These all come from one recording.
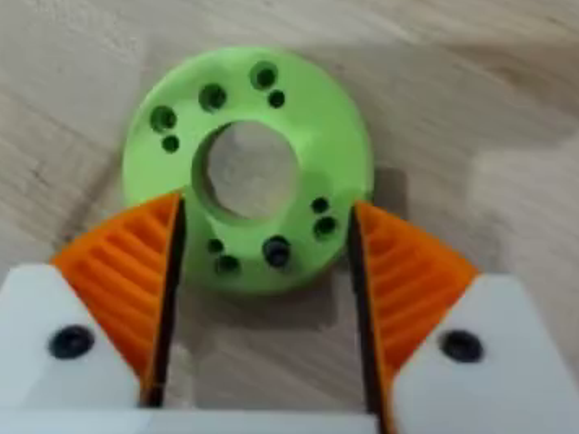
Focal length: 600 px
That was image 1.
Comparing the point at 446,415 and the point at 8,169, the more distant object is the point at 8,169.
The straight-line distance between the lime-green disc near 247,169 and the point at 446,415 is 12.7 cm.
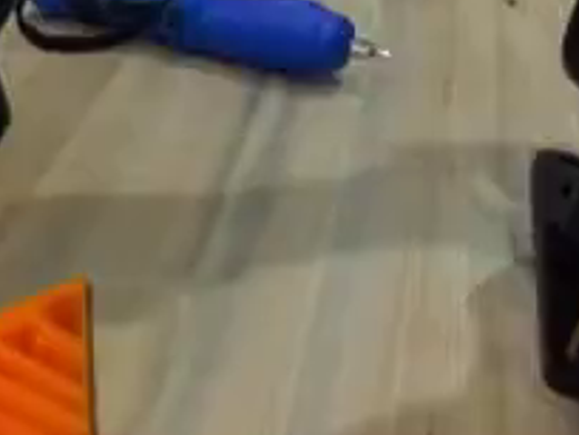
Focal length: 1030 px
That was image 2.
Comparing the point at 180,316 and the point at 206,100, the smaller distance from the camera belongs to the point at 180,316.
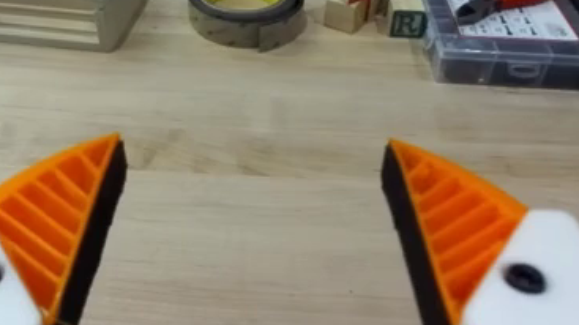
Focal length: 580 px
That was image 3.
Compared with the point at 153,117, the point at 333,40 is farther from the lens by 9.5 cm.
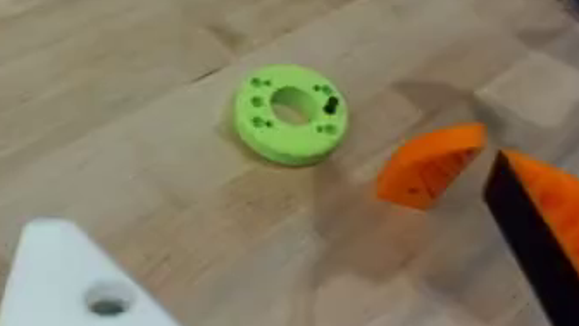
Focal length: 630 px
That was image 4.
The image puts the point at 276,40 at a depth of 55.1 cm.
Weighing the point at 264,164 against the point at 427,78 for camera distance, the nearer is the point at 264,164.
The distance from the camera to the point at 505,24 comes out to 63.0 cm.
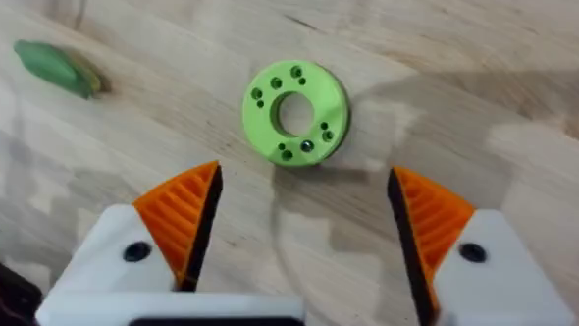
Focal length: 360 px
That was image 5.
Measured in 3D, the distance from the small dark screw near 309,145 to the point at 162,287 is 18.3 cm.
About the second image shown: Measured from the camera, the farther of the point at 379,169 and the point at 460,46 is the point at 460,46.
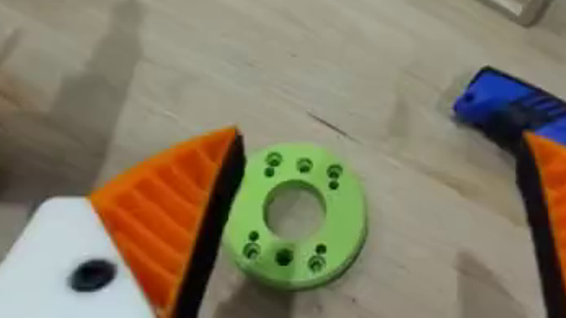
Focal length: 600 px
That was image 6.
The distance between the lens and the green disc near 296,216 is 37.5 cm.
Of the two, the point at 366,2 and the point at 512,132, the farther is the point at 366,2.
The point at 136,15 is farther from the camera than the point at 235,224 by 7.1 cm.
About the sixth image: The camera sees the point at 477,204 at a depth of 38.0 cm.
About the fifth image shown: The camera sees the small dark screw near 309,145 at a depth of 29.2 cm.
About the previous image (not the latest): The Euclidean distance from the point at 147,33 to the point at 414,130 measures 25.6 cm.
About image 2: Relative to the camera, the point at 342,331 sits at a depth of 45.3 cm.
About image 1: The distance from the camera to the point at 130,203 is 21.8 cm.
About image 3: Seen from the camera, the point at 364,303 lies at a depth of 33.4 cm.
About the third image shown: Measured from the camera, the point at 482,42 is 47.8 cm away.
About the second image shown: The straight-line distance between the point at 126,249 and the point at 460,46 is 34.7 cm.
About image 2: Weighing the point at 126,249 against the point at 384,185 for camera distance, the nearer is the point at 126,249.
